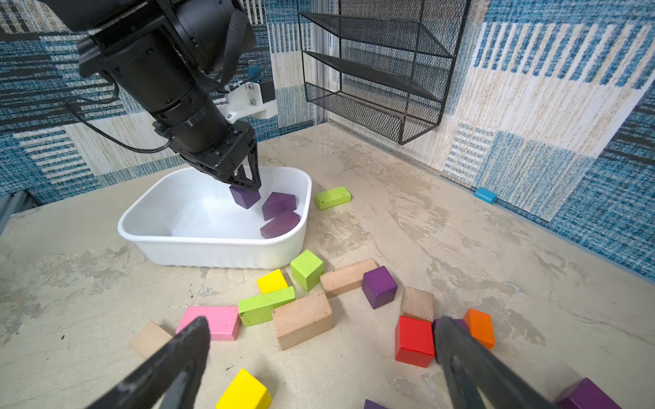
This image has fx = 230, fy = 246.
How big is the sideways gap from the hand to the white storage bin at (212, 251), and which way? left: 0.141 m
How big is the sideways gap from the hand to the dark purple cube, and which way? left: 0.121 m
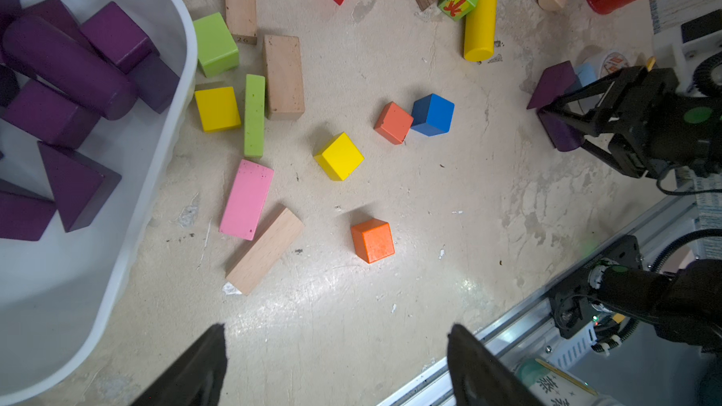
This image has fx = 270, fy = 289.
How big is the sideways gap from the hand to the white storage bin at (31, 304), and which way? left: 0.220 m
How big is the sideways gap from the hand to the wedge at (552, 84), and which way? right: 0.262 m
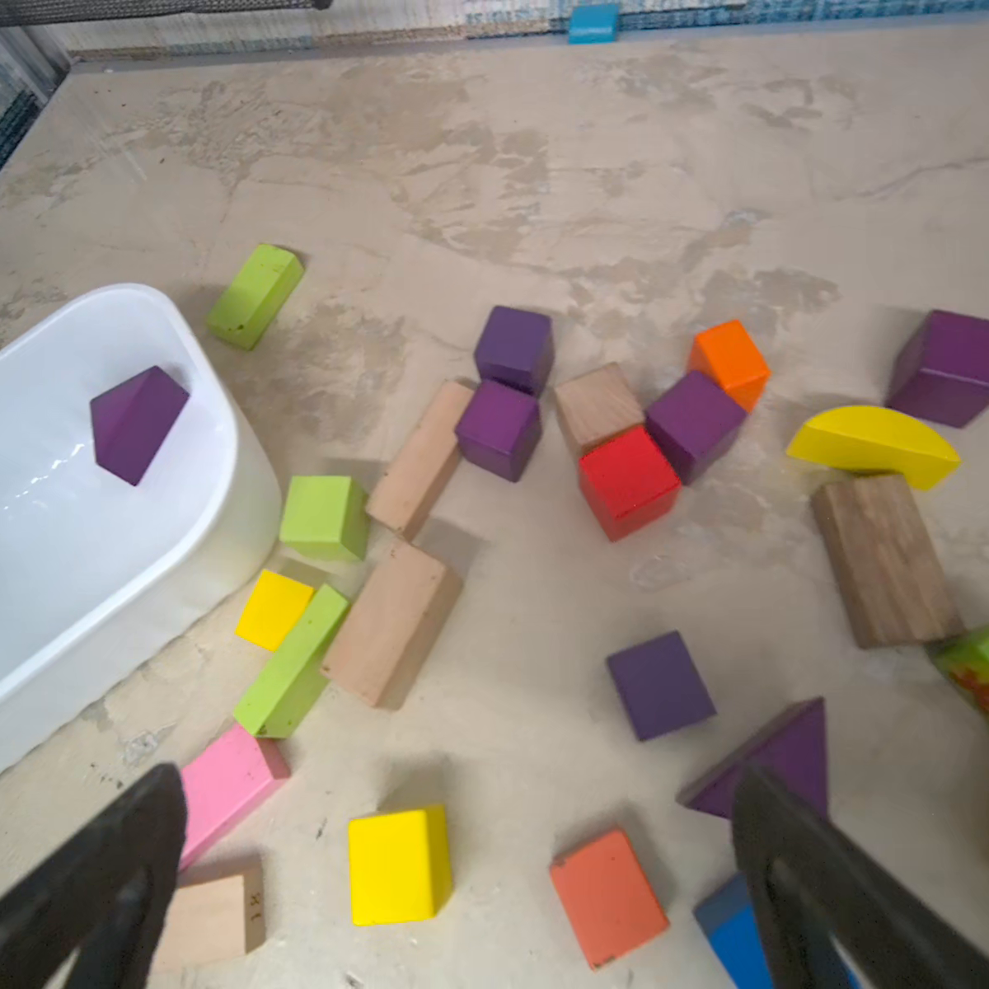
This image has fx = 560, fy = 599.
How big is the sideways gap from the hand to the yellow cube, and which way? left: 0.023 m
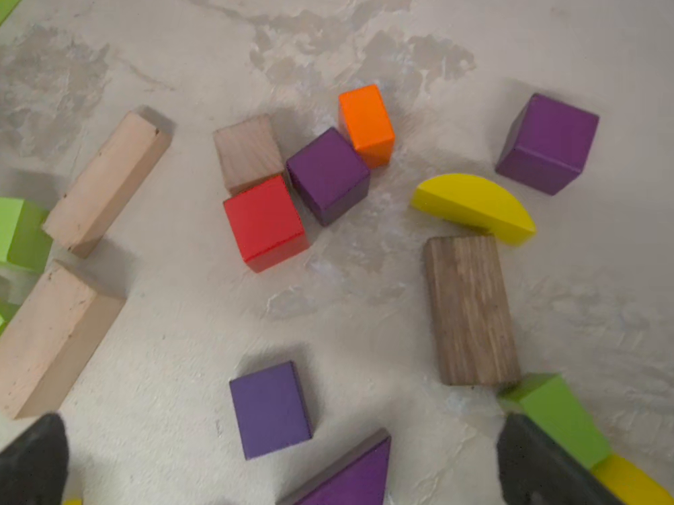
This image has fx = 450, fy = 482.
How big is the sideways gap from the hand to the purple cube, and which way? left: 0.008 m
